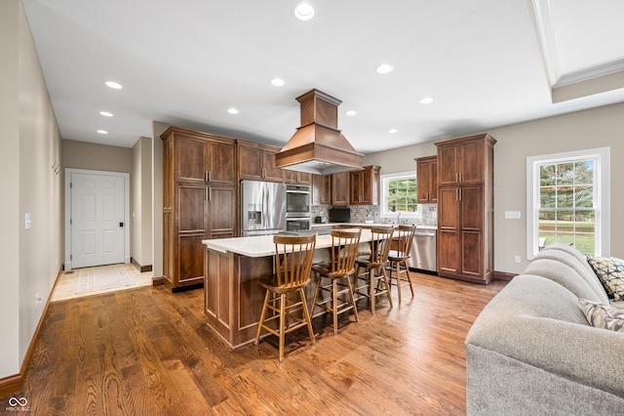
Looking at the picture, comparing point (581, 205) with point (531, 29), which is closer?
point (531, 29)

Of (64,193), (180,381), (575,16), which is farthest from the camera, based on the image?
(64,193)

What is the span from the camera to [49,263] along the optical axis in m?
3.39

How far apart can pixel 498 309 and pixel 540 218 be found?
436 cm

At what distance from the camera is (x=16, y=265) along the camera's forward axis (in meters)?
1.85

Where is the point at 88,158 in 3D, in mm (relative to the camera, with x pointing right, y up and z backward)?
(-4639, 1021, -5578)

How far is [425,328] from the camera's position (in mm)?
2754

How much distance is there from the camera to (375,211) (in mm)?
6586

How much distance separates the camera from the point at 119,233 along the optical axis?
5.98 meters

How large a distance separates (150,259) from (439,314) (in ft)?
16.9

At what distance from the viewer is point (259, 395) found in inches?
70.0

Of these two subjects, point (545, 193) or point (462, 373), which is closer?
point (462, 373)

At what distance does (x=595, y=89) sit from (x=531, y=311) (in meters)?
3.90

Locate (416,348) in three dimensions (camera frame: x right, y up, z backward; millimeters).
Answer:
(923, -1232, -2369)

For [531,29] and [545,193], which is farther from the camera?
[545,193]

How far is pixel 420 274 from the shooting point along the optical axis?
16.5ft

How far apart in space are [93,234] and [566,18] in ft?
26.0

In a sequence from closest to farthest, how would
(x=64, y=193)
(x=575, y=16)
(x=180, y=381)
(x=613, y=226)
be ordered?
(x=180, y=381), (x=575, y=16), (x=613, y=226), (x=64, y=193)

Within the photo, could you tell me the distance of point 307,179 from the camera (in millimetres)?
5699

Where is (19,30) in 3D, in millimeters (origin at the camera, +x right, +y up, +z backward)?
(-2001, 1213, -1844)

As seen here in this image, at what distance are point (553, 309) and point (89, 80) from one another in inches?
170

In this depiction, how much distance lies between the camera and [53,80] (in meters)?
2.97

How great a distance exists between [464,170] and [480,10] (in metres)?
3.00
